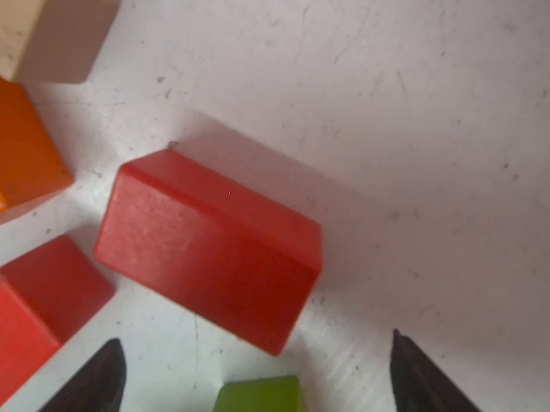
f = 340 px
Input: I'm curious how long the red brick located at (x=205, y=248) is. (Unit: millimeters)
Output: 58
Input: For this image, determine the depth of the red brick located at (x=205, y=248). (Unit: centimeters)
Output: 9.2
